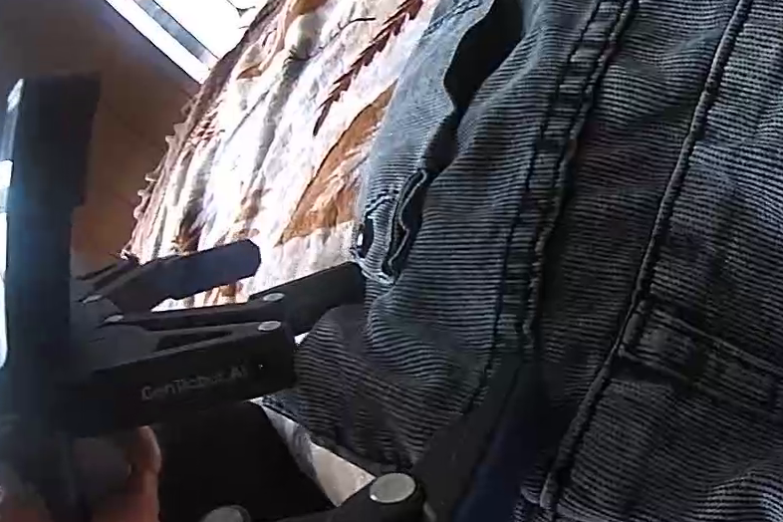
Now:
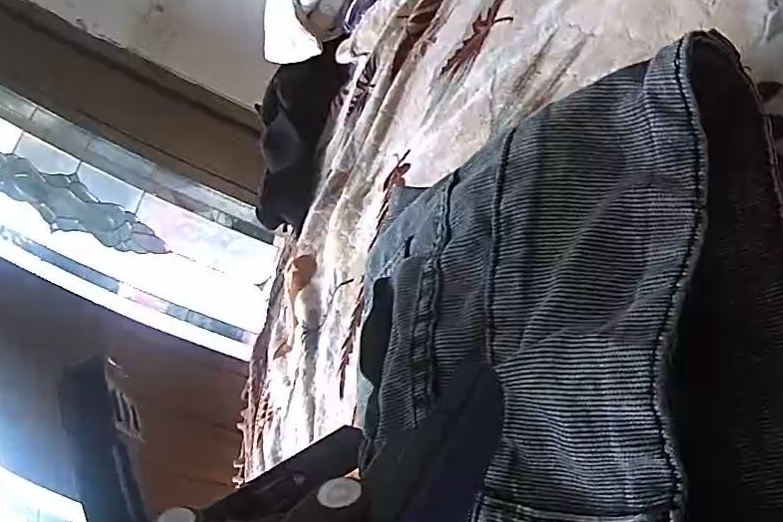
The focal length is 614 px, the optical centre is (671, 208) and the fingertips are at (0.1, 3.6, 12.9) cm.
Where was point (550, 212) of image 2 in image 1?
out of view
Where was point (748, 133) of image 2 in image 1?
out of view
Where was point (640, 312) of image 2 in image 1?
out of view
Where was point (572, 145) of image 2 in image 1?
out of view
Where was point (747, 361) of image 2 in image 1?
out of view
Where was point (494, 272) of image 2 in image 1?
[739, 27]
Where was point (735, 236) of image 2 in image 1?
out of view
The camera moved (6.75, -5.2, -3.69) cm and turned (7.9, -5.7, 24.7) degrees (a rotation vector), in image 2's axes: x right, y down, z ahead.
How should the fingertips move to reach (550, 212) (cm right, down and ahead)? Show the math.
In image 1: out of view, so can't triangulate
Depth ≈ 17.8 cm
Right of the camera = (x − centre x) × depth / focal length = (550 − 671) × 17.8 / 614 = -3.5 cm
Down from the camera = (y − centre y) × depth / focal length = (212 − 208) × 17.8 / 614 = 0.1 cm
From the fingertips = (right, down, depth) − fingertips = (-3.5, 0.1, 17.8) − (0.1, 3.6, 12.9) = (-3.6, -3.5, 4.9) cm
Between the fingers? no
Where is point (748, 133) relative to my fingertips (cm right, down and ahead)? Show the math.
In image 1: out of view, so can't triangulate
Depth ≈ 17.2 cm
Right of the camera = (x − centre x) × depth / focal length = (748 − 671) × 17.2 / 614 = 2.2 cm
Down from the camera = (y − centre y) × depth / focal length = (133 − 208) × 17.2 / 614 = -2.1 cm
From the fingertips = (right, down, depth) − fingertips = (2.2, -2.1, 17.2) − (0.1, 3.6, 12.9) = (2.1, -5.7, 4.3) cm
Between the fingers? no
